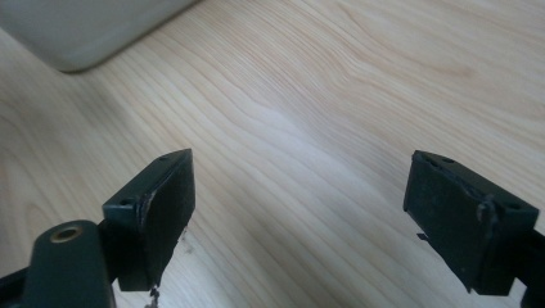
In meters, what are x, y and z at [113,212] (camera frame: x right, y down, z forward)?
(-0.035, 0.013, 0.062)

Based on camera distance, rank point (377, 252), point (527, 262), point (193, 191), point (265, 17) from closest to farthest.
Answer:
1. point (527, 262)
2. point (193, 191)
3. point (377, 252)
4. point (265, 17)

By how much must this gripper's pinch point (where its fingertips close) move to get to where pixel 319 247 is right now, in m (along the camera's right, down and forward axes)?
(0.012, 0.034, 0.010)

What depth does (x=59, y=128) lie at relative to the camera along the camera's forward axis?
16.9 cm

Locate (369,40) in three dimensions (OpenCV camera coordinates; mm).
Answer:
(62, -72, 178)

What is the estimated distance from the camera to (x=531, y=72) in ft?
0.50

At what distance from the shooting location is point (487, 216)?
0.06m

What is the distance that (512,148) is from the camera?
13.4 cm

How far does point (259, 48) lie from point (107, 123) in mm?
106

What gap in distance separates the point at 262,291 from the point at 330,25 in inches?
6.59

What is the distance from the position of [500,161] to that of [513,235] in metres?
0.09

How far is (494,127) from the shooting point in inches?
5.51

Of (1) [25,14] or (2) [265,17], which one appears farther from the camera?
(2) [265,17]

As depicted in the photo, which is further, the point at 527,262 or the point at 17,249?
the point at 17,249

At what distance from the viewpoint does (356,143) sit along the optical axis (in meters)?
0.14

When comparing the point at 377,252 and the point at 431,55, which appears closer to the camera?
the point at 377,252

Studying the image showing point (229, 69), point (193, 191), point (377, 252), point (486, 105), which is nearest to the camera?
point (193, 191)

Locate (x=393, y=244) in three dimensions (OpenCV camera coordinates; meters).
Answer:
(0.052, 0.039, 0.120)

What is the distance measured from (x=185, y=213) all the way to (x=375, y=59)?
0.14 m

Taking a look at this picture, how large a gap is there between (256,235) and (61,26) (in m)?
0.16

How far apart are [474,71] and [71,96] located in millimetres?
248

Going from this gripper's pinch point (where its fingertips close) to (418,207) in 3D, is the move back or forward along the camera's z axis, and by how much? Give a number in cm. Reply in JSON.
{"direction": "back", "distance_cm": 2.2}

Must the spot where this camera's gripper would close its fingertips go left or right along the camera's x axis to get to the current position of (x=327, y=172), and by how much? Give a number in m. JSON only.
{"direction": "right", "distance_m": 0.018}

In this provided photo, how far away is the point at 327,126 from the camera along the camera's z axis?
15.1 cm

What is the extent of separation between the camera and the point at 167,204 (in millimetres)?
76

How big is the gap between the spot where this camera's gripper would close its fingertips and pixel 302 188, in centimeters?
2.6

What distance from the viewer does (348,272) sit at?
0.12 metres
